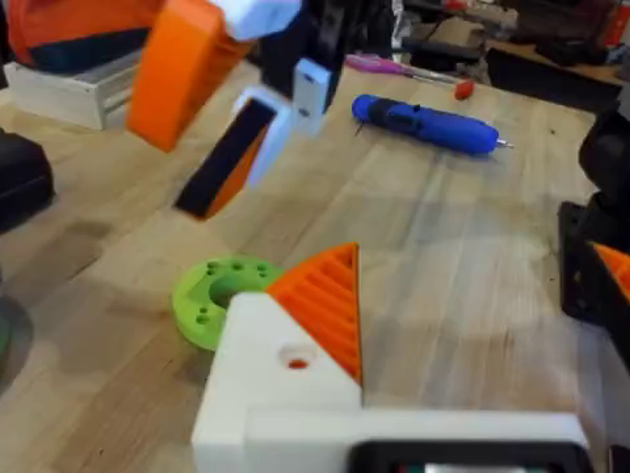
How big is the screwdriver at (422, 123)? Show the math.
True span ≈ 23.9 cm
Edge pixels: (351, 106), (511, 146)
Span in the image = √((511 - 351)² + (146 - 106)²) = 165 px
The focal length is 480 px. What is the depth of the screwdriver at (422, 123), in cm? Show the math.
Distance = focal length × true span / span in the image = 480 × 23.9 / 165 = 69.5 cm
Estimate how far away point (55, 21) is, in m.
0.51
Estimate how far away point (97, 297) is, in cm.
35.9
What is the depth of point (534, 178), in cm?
63.4
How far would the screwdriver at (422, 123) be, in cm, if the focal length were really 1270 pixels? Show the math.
Distance = focal length × true span / span in the image = 1270 × 23.9 / 165 = 184.0 cm
